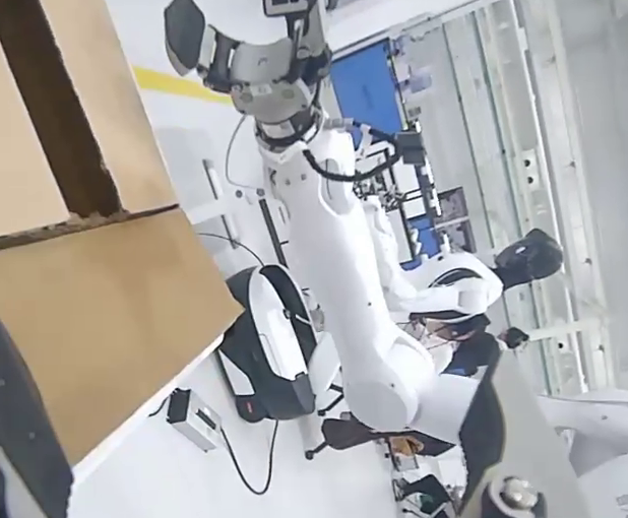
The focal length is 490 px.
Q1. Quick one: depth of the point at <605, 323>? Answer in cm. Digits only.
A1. 726.1

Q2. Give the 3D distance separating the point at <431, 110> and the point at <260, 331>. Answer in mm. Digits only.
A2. 5789

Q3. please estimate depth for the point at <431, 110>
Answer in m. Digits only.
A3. 7.052

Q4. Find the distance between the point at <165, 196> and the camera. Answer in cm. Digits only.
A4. 44.6

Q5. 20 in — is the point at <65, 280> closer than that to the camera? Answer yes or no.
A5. yes

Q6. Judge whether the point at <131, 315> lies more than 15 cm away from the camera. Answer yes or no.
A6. yes

